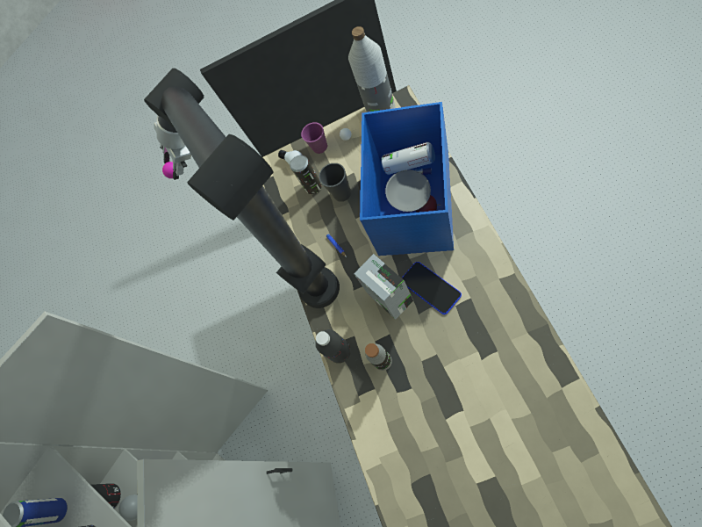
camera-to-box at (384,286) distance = 1.15 meters
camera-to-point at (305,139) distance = 1.49 meters
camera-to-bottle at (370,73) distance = 1.32 meters
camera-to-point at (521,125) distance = 2.27 meters
